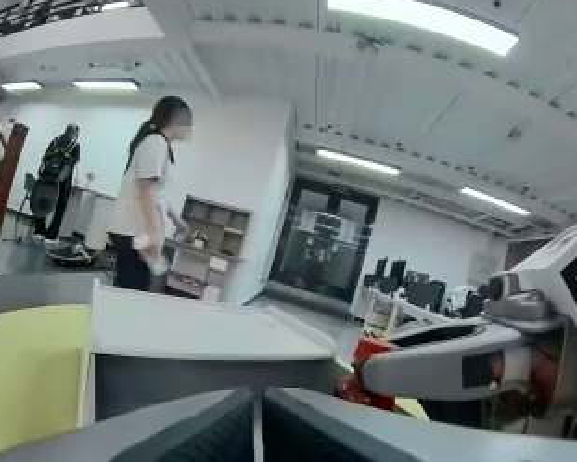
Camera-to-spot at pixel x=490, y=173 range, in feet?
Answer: 12.7
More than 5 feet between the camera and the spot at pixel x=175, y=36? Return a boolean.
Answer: True
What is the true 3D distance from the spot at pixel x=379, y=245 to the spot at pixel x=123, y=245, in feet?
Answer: 15.3
